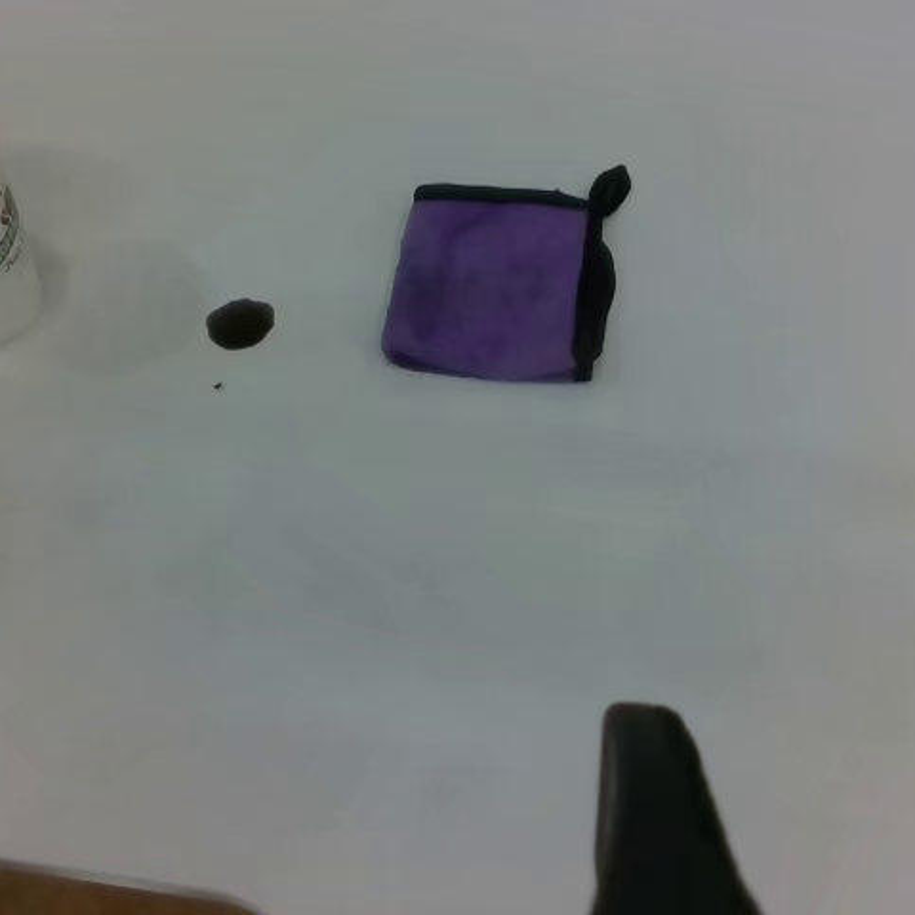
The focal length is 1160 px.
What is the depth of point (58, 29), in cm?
74.8
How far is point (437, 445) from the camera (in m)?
0.560
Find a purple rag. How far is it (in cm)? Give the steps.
Pixel: (506, 284)
Edges: (401, 250), (614, 282)
Apparent size = sqrt((614 - 401)^2 + (282 - 250)^2) = 215 px
Physical size: about 11.3 cm
Distance = focal length * physical size / apparent size = 1160 * 11.3 / 215 = 61.0 cm
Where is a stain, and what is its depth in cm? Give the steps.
Pixel: (239, 325)
Edges: (206, 325), (273, 325)
Apparent size = 273 - 206 = 67 px
Physical size: about 3.5 cm
Distance = focal length * physical size / apparent size = 1160 * 3.5 / 67 = 60.6 cm
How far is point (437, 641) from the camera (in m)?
0.506
